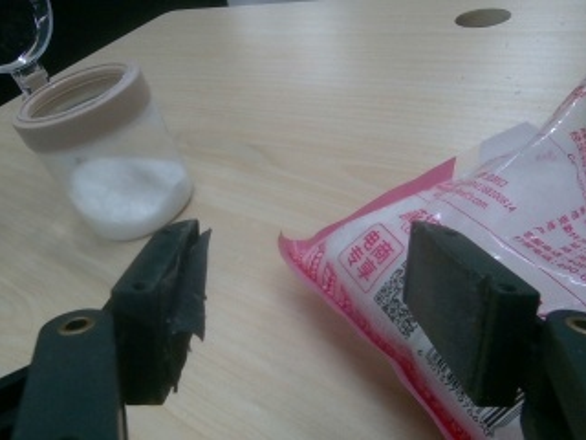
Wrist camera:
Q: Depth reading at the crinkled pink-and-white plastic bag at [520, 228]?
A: Its depth is about 139 millimeters.
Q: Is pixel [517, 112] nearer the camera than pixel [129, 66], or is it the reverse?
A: The nearer one is pixel [129, 66].
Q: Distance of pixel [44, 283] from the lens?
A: Pixel [44, 283] sits about 244 millimeters away.
